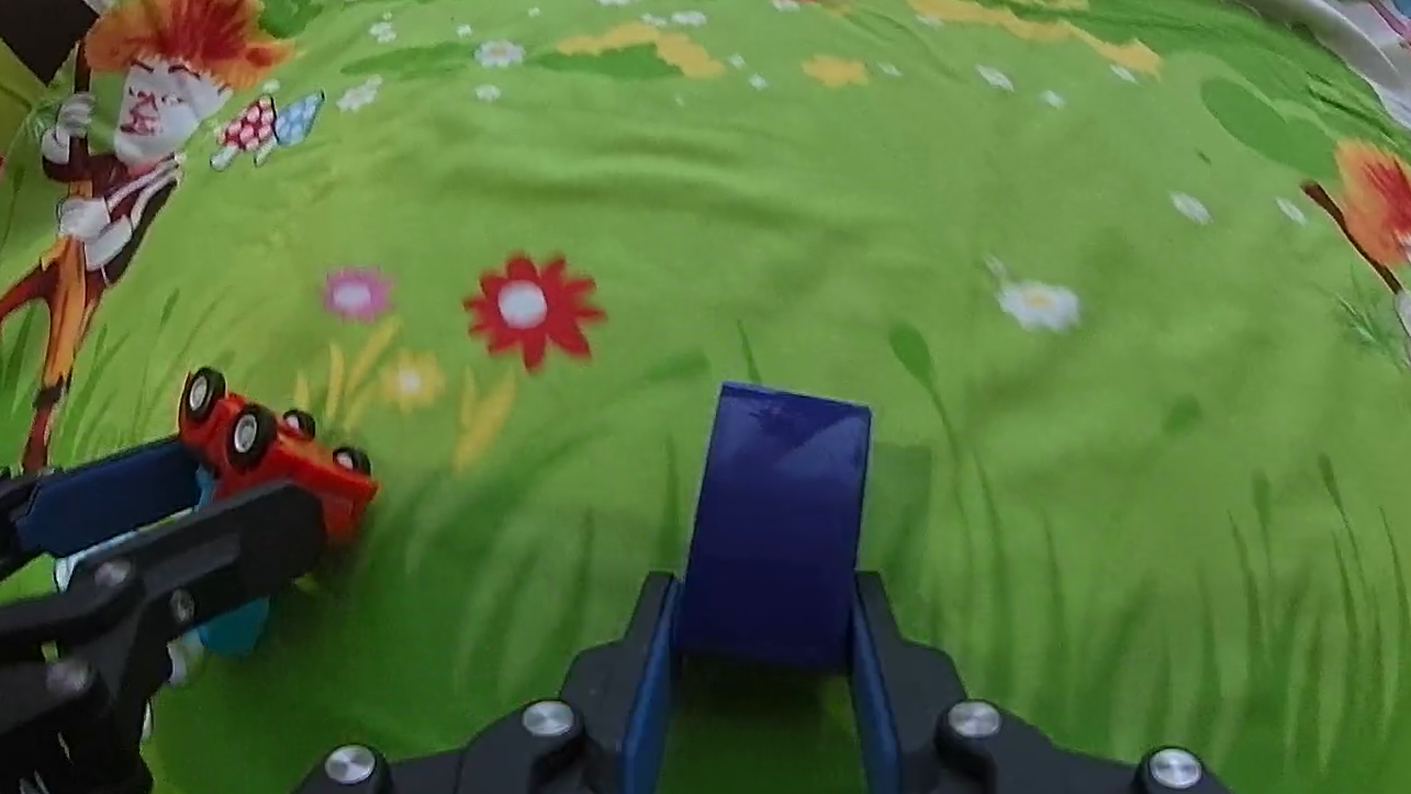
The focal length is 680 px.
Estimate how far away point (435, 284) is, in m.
0.165
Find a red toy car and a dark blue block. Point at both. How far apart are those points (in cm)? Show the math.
Red toy car: pixel (250, 443), depth ≈ 10.5 cm
Dark blue block: pixel (782, 492), depth ≈ 11.4 cm
Offset in the image plane ≈ 10.4 cm
Depth offset = 11.4 - 10.5 = 0.9 cm
Total distance = sqrt(offset in the image plane^2 + depth offset^2) = sqrt(10.4^2 + 0.9^2) = 10.4 cm
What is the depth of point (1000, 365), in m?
0.148
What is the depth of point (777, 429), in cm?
11.8
